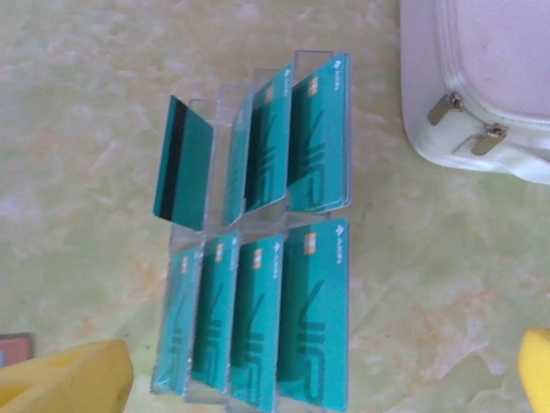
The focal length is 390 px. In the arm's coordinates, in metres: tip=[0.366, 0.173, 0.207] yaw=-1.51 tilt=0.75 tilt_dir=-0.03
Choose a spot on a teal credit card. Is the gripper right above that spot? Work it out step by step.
Teal credit card: pixel (315, 304)
Where the gripper would land: (305, 340)
Gap right in the image: about 0.004 m
Gap up in the image: about 0.017 m
Image right, in the arm's axes = (cos(yaw), sin(yaw)) = (cos(-1.51), sin(-1.51)) = (0.061, -0.998)
Image up, in the arm's axes = (-sin(yaw), cos(yaw)) = (0.998, 0.061)
Move = gap right * image right + gap up * image up = 0.004 * (0.061, -0.998) + 0.017 * (0.998, 0.061) = (0.017, -0.003) m
Goal = tip + move = (0.366, 0.173) + (0.017, -0.003) = (0.383, 0.170) m
Length of the move = sqrt(0.017^2 + (-0.003)^2) = 0.017 m
Lined up (within 0.02 m)? 0.017 < 0.02, so yes
